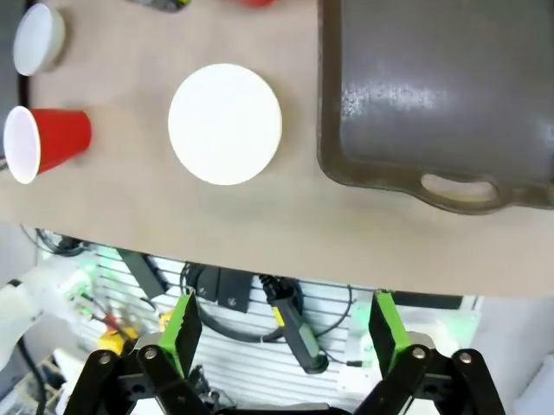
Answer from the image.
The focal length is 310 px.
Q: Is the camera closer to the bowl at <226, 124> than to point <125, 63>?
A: yes
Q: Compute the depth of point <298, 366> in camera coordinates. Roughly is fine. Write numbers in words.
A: six hundred two millimetres
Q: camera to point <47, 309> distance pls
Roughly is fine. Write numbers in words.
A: five hundred sixty millimetres
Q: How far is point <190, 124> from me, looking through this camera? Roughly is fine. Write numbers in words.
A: two hundred eighty-three millimetres
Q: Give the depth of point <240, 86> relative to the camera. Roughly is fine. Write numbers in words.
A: two hundred sixty-two millimetres
